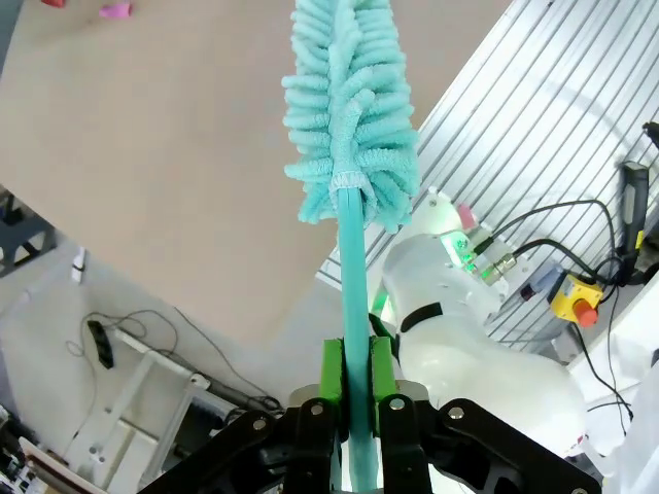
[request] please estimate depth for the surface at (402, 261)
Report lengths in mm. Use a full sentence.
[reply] Seen from the camera, the surface at (402, 261) lies at a depth of 562 mm.
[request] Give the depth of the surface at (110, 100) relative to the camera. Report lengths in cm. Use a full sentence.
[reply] Measured from the camera, the surface at (110, 100) is 38 cm away.
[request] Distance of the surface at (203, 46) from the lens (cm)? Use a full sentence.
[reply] Measured from the camera, the surface at (203, 46) is 35 cm away.
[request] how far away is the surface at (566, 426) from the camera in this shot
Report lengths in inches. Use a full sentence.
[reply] The surface at (566, 426) sits 10 in from the camera.
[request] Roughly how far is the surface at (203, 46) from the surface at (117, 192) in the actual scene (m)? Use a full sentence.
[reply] Between the surface at (203, 46) and the surface at (117, 192), the distance is 0.23 m.
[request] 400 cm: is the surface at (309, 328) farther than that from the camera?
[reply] no
